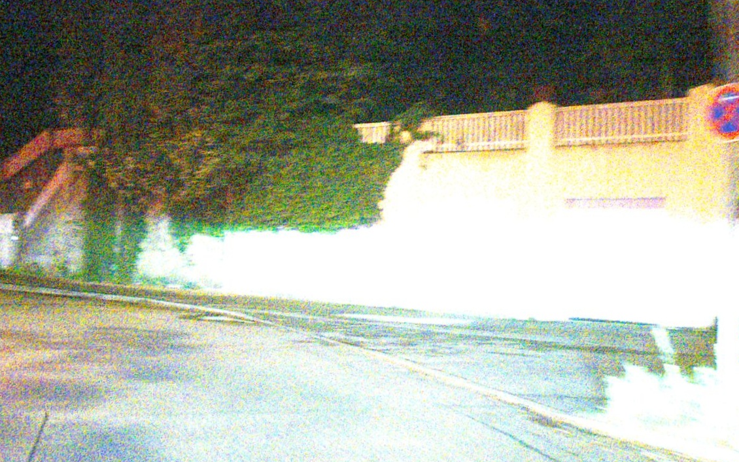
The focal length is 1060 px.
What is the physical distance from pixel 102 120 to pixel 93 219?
9.07ft

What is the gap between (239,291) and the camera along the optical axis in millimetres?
25048

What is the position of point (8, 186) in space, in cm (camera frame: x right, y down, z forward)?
(-1198, -142, 3544)

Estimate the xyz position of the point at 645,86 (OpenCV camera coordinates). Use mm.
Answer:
(5494, -2742, 20808)

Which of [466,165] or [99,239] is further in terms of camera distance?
[99,239]

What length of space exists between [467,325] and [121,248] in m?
13.2

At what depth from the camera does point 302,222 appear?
23.1m

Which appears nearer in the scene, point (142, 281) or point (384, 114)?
point (384, 114)

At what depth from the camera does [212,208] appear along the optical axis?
25.1 metres

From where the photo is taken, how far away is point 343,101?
2393cm

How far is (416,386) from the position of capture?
10504 mm

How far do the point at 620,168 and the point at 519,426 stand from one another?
421 inches

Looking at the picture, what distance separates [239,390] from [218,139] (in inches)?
568

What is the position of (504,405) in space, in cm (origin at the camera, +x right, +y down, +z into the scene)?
(120, 148, 944)

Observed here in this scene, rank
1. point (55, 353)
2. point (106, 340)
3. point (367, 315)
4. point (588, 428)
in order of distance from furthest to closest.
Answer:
point (367, 315) > point (106, 340) > point (55, 353) > point (588, 428)

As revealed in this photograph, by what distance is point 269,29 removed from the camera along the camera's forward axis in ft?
80.7

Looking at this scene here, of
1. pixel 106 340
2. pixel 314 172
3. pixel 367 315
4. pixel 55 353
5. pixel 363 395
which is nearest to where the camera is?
pixel 363 395

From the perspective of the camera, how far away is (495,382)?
10775 millimetres

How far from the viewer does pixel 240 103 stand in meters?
24.1

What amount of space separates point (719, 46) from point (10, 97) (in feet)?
81.3

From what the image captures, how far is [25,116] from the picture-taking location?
36.6m

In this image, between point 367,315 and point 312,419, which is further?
point 367,315

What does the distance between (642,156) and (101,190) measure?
16944mm
